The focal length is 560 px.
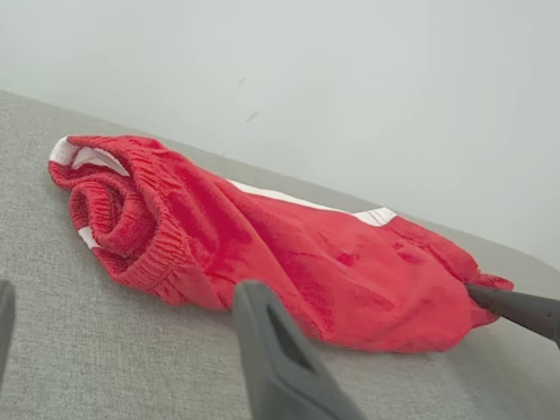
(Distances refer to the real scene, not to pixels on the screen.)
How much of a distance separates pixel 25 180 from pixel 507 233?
81.4cm

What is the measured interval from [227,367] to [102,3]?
0.44 meters

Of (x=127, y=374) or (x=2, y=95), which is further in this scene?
(x=2, y=95)

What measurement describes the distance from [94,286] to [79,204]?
0.149 ft

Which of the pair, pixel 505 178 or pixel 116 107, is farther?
pixel 505 178

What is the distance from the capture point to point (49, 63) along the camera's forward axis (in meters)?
0.56

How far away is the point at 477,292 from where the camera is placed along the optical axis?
1.303 ft

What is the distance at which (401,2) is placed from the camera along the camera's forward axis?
2.241ft

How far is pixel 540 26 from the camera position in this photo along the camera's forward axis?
77.2cm

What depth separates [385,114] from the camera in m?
0.76

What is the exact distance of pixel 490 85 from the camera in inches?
31.25

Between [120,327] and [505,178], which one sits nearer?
[120,327]

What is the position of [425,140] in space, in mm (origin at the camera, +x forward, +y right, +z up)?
(804, 180, 88)

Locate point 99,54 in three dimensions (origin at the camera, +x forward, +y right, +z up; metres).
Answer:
(0.578, -0.188, 0.168)

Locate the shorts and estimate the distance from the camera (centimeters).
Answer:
(276, 247), 29.5 centimeters

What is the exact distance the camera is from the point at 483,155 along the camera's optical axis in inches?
33.63

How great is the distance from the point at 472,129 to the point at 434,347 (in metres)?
0.52

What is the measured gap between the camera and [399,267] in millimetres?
354
